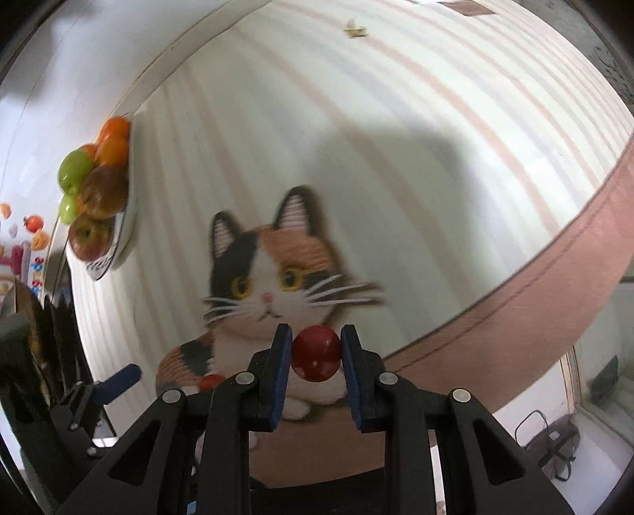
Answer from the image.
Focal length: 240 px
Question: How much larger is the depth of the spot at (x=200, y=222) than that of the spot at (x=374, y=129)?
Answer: 0.040m.

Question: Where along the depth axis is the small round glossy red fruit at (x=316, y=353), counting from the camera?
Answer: 0.104m.

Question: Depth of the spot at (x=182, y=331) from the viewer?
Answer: 0.189m.

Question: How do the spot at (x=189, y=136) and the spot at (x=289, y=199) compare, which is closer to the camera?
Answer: The spot at (x=289, y=199).

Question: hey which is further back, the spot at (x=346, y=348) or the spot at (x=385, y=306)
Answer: The spot at (x=385, y=306).

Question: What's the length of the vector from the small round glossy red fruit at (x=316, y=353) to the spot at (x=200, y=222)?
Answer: 0.149m.

